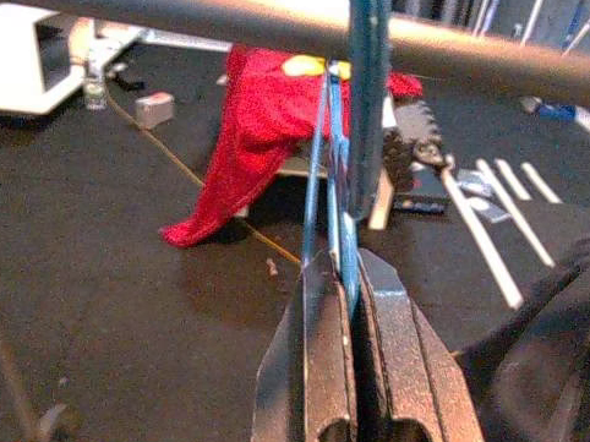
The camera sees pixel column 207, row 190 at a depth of 1295 mm.
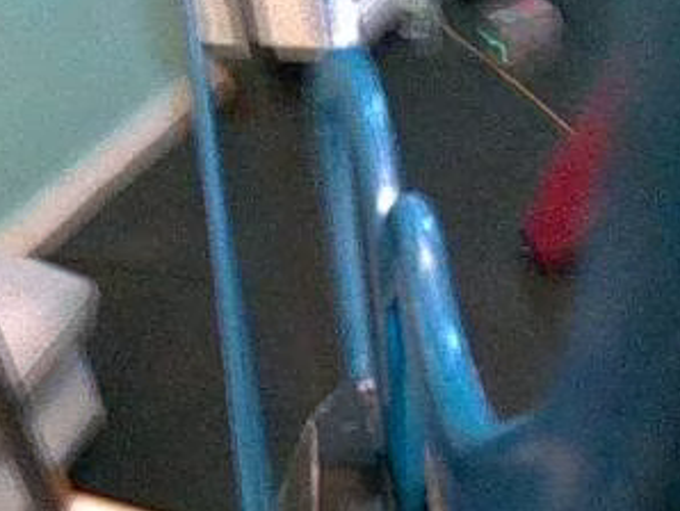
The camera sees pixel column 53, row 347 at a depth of 973 mm.
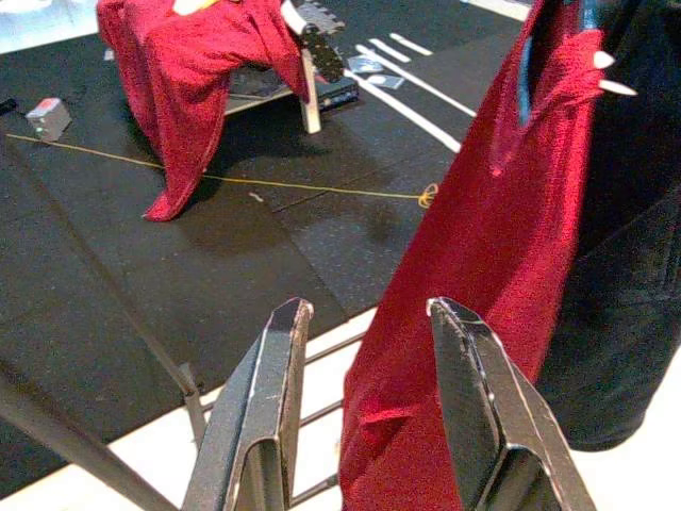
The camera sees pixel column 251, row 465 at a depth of 66 mm.
